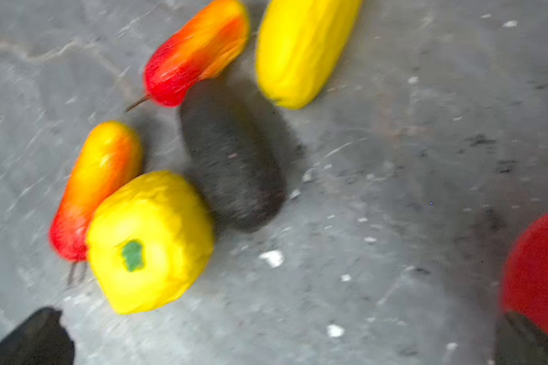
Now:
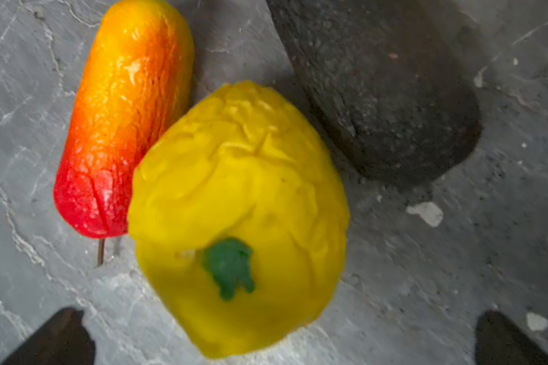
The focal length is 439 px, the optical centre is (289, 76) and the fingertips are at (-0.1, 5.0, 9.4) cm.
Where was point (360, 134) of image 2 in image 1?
[215, 197]
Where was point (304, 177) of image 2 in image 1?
[177, 212]
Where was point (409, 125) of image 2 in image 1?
[239, 192]
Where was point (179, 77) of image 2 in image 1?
[130, 166]
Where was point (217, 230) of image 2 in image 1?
[127, 235]
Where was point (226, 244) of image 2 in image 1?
[131, 243]
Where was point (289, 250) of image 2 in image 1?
[163, 246]
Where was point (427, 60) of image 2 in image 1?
[257, 160]
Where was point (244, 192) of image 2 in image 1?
[143, 216]
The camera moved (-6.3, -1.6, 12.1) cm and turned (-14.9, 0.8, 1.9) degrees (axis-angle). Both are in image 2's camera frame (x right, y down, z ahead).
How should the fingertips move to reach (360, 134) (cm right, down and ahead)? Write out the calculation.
Match in image 1: (215, 197)
Lens distortion: small
With the camera's turn undone = (215, 197) rotated by (14.9, -0.8, -1.9) degrees = (214, 82)
Disparity in x = 214 - 360 = -146 px
Pixels from centre = 214 - 289 = -75 px
Depth = (focal length * move right - pixels from centre * move ahead) / disparity = (439 * (-6.3) - (-75) * 12.1) / (-146) = (-2765.7 - (-907.5)) / (-146) = -1858.2 / (-146) = 12.7 cm
Right of the camera = (x - centre x) * depth / focal length = (360 - 289) * 12.7 / 439 = 2.1 cm
Down from the camera = (y - centre y) * depth / focal length = (134 - 76) * 12.7 / 439 = 1.7 cm
From the fingertips = (right, down, depth) - fingertips = (2.1, 1.7, 12.7) - (-0.1, 5.0, 9.4) = (2.2, -3.3, 3.3) cm
Between the fingers? no
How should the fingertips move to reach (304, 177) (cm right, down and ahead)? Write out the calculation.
Match in image 1: (177, 212)
Lens distortion: small
With the camera's turn undone = (177, 212) rotated by (14.9, -0.8, -1.9) degrees = (178, 98)
Disparity in x = 178 - 304 = -126 px
Pixels from centre = 178 - 289 = -111 px
Depth = (focal length * move right - pixels from centre * move ahead) / disparity = (439 * (-6.3) - (-111) * 12.1) / (-126) = (-2765.7 - (-1343.1)) / (-126) = -1422.6 / (-126) = 11.3 cm
Right of the camera: about 0.4 cm
Down from the camera: about 2.4 cm
From the fingertips = (right, down, depth) - fingertips = (0.4, 2.4, 11.3) - (-0.1, 5.0, 9.4) = (0.5, -2.6, 1.9) cm
Between the fingers? no
